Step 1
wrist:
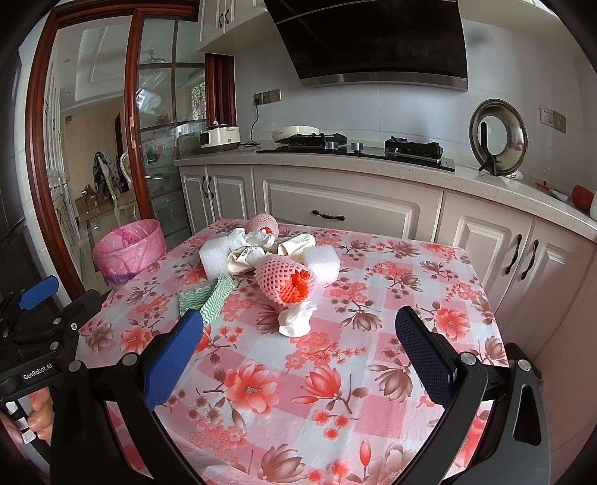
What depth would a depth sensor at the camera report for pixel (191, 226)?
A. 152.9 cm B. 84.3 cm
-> A
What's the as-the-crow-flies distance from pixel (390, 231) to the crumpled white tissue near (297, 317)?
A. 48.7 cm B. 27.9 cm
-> A
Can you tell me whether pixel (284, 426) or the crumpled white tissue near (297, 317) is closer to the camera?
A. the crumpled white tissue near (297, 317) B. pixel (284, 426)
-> B
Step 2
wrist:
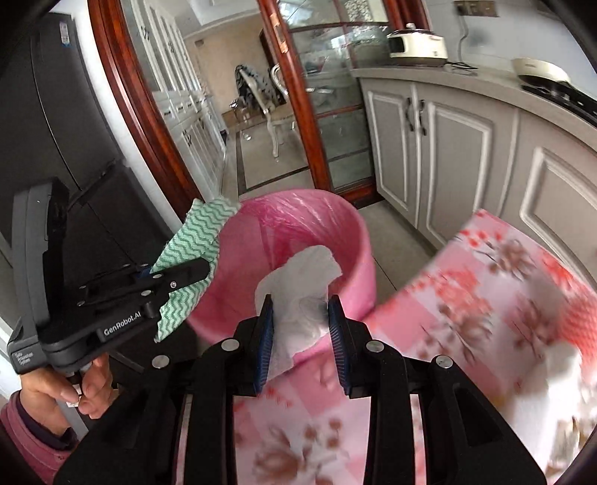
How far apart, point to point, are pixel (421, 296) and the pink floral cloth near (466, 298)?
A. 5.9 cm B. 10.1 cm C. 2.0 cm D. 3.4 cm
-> A
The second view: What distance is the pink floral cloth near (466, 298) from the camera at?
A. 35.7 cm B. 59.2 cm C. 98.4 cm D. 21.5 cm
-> D
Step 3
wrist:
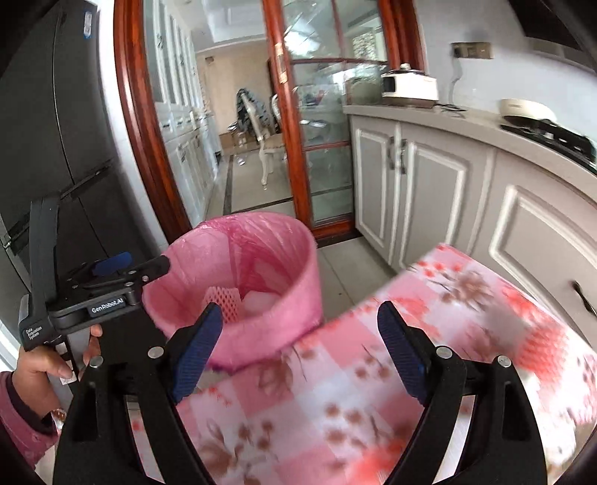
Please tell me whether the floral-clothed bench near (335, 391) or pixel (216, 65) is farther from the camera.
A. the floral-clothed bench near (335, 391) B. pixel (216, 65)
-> B
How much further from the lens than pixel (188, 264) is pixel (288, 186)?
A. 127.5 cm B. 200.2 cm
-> B
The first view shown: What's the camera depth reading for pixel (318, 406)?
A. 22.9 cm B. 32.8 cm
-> A
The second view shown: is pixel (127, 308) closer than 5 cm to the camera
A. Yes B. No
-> B
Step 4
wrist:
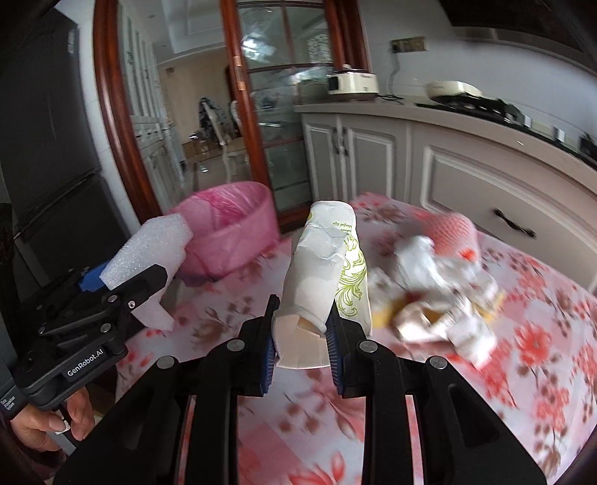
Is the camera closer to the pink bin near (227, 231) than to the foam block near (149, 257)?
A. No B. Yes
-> A
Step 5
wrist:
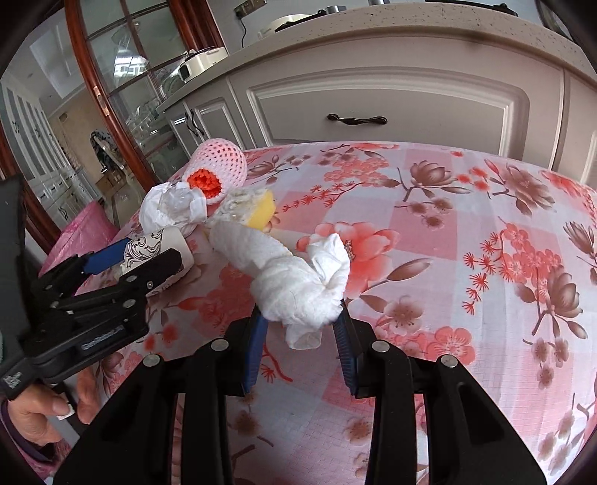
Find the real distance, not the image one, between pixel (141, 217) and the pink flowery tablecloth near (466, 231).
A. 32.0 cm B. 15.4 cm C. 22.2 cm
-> A
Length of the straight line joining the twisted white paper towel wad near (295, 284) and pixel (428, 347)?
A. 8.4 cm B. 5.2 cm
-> A
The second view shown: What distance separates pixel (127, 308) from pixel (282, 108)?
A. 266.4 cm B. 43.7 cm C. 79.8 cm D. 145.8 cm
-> A
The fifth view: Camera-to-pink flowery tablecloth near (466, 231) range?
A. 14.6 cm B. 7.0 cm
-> A
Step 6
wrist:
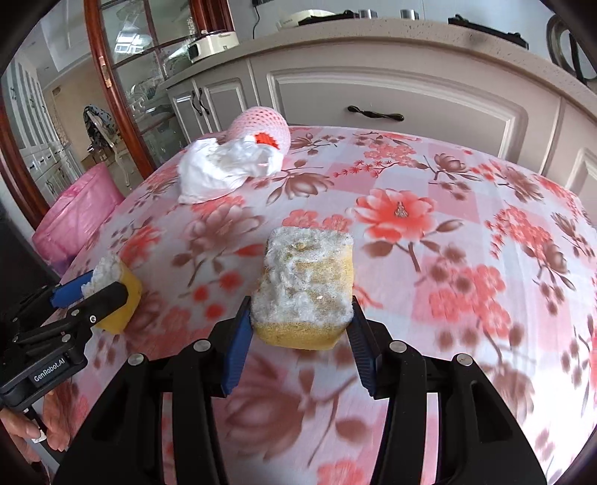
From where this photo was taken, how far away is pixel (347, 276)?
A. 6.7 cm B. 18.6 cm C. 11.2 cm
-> C
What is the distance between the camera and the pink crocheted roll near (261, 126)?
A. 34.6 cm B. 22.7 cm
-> B
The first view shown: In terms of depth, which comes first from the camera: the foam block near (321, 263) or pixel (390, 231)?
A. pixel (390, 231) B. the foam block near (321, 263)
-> B
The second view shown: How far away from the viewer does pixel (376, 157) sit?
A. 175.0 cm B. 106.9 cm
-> B
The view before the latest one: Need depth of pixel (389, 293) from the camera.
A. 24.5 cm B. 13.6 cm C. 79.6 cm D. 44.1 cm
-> B
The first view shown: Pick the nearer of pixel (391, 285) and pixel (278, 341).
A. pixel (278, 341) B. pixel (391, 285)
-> A
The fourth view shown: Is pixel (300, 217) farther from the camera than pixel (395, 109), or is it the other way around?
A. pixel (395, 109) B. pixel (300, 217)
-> B
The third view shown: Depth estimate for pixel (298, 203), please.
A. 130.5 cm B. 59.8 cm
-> A
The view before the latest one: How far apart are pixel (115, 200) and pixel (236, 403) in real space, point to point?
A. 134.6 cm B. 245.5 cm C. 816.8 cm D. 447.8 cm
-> D
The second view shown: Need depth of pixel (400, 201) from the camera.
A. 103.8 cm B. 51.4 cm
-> A
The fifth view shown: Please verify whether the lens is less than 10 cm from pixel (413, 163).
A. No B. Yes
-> A
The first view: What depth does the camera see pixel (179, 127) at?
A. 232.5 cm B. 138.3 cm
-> B
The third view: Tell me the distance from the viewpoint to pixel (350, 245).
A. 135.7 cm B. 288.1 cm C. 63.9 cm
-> A
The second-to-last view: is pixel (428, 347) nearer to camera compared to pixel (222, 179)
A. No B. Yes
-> B
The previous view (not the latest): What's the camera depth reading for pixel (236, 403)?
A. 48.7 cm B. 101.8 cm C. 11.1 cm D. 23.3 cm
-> C
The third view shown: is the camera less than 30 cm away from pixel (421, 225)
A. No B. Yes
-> A
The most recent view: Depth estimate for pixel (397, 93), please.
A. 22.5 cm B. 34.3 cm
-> B
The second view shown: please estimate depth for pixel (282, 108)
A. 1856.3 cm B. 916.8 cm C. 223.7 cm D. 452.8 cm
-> C
